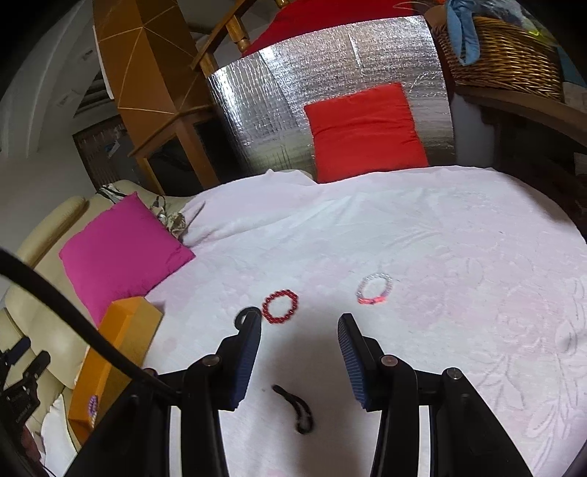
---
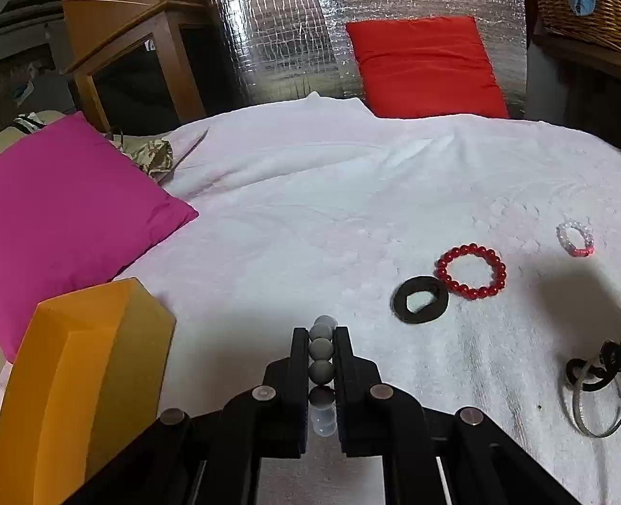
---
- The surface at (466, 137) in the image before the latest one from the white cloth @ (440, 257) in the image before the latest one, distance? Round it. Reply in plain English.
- About 81 cm apart.
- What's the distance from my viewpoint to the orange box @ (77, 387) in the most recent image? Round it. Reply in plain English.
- I'd estimate 21 cm.
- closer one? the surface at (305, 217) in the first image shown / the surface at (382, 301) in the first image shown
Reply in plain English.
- I'd say the surface at (382, 301) in the first image shown.
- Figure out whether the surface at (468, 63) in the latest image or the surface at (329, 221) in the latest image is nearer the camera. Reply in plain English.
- That would be the surface at (329, 221) in the latest image.
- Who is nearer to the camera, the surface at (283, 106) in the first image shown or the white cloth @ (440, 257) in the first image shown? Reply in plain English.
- Pretty sure it's the white cloth @ (440, 257) in the first image shown.
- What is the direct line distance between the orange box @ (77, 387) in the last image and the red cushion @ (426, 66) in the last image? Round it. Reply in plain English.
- Estimated: 94 cm.
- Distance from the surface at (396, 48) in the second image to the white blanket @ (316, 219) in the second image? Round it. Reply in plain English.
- About 65 cm apart.
